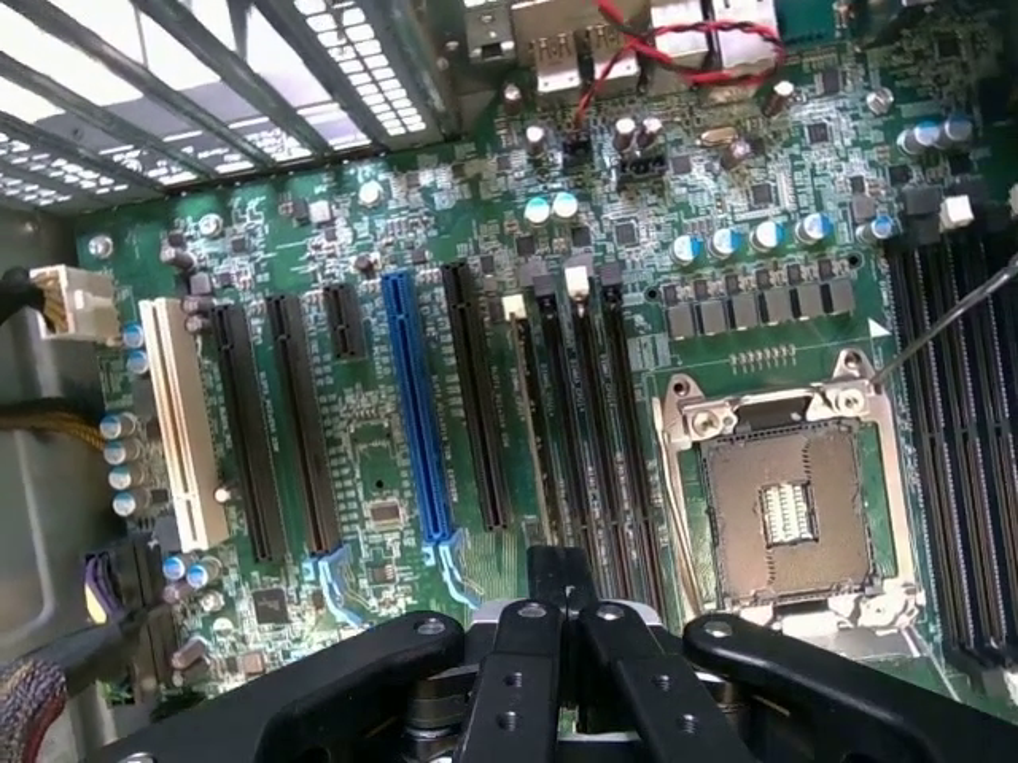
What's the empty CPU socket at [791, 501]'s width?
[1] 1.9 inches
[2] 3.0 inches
[1] 1.9 inches
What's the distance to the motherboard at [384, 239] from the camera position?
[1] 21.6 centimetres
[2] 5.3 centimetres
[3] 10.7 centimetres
[1] 21.6 centimetres
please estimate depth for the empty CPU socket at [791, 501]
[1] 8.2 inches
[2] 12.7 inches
[1] 8.2 inches
